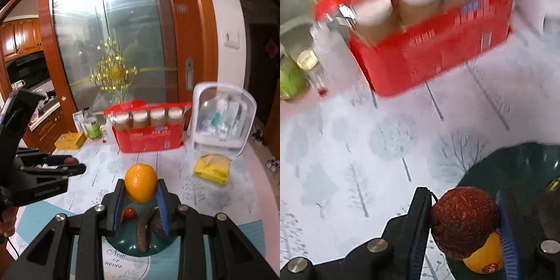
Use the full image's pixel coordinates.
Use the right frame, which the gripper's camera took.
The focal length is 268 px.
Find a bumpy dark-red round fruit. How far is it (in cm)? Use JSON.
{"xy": [463, 222], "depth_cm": 10.4}
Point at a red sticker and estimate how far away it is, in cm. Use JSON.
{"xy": [491, 268], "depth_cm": 28.0}
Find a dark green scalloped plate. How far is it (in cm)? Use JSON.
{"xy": [531, 160], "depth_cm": 37.0}
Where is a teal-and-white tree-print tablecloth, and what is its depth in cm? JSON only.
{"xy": [357, 173], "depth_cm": 40.2}
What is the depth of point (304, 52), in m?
0.448
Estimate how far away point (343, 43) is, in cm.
44.1
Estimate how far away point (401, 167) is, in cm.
40.2
